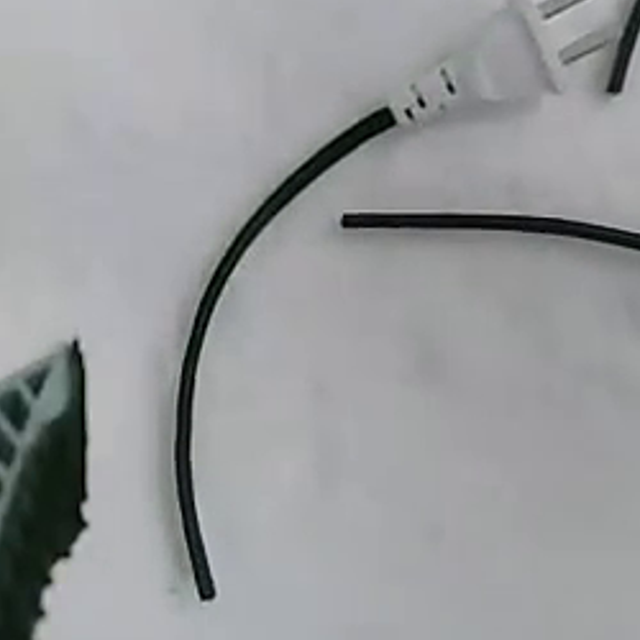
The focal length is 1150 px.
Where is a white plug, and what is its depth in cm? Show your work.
Location: (520, 52)
Opposite edges: (480, 29), (538, 96)
Span in pixels = √((538 - 480)² + (96 - 29)²) = 89 px
Real span ≈ 2.0 cm
Distance from the camera = focal length · real span / span in pixels = 1150 · 2.0 / 89 = 25.8 cm
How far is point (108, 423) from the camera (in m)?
0.27
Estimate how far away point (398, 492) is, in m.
0.26
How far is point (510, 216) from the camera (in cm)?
26.3
